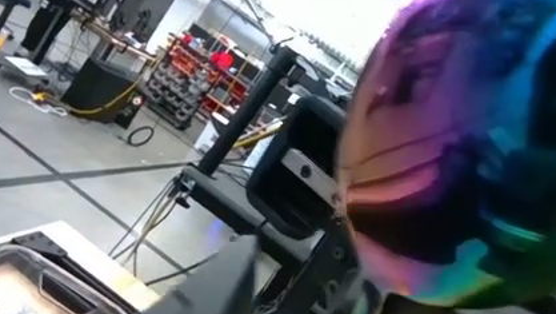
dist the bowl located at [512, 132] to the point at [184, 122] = 501 cm
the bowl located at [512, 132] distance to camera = 5 cm
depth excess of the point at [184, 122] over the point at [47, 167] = 197 cm
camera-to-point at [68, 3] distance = 400 cm
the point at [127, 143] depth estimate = 446 cm
